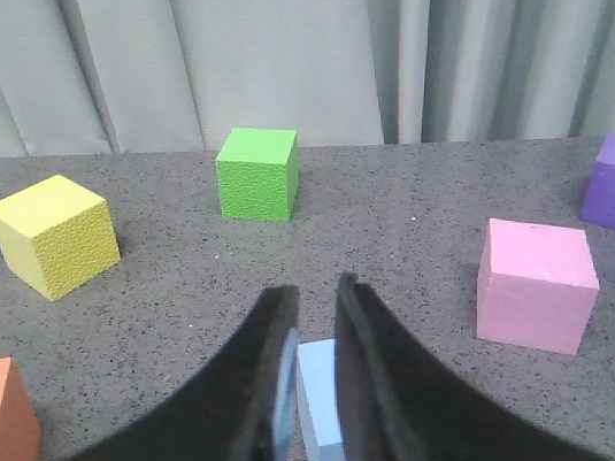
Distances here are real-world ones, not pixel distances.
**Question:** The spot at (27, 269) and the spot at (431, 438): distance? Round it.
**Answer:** About 0.42 m

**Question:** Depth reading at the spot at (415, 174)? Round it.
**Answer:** About 0.56 m

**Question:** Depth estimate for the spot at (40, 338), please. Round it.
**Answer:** About 0.40 m

